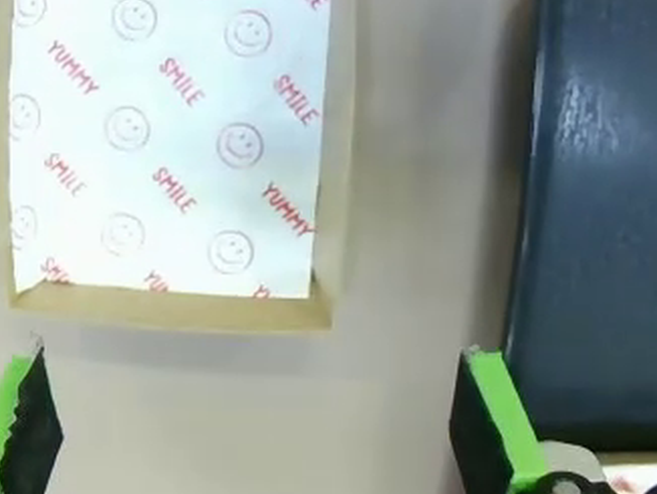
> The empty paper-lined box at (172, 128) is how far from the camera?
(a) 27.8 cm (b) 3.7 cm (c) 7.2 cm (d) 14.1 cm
a
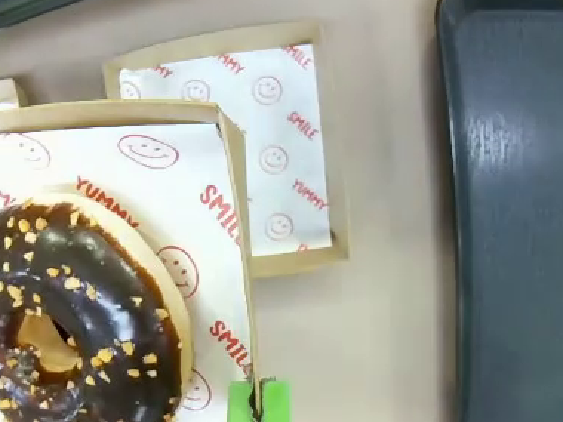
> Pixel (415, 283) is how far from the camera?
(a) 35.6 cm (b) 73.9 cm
a
